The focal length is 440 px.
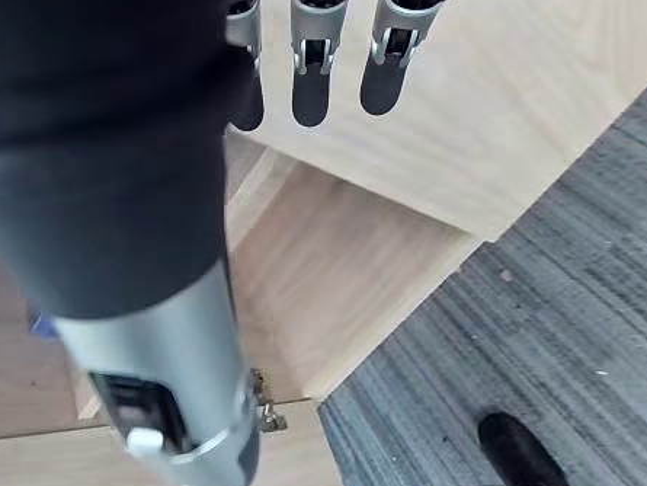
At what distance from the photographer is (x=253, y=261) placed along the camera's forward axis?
92.0 cm

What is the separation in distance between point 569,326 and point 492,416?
16.1 cm

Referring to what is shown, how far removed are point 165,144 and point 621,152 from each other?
2.333 feet

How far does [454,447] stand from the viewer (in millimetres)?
695

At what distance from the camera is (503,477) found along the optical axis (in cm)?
63.5

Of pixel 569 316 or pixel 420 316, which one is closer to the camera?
pixel 569 316

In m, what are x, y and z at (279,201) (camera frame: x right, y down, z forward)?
(-0.092, -0.086, 0.901)

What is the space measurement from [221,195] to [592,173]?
695mm

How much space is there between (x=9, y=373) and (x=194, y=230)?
559 mm

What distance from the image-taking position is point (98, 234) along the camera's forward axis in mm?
43

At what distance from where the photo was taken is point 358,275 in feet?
2.496

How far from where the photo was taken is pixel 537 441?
632 millimetres

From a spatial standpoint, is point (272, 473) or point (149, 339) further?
point (272, 473)

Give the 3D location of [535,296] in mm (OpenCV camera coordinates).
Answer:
(284, 71, 660)

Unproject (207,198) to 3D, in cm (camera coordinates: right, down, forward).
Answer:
(-1.4, -0.5, 5.2)

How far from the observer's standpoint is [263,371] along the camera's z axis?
754 mm

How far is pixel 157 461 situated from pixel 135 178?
43 millimetres

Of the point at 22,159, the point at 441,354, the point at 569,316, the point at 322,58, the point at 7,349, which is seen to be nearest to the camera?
the point at 22,159

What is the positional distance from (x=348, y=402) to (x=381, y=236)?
0.304 meters

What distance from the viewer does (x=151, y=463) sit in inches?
2.46

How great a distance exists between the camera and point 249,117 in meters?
0.174

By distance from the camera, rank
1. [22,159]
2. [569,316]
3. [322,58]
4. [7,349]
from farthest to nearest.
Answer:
[569,316] → [7,349] → [322,58] → [22,159]

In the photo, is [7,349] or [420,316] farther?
[420,316]
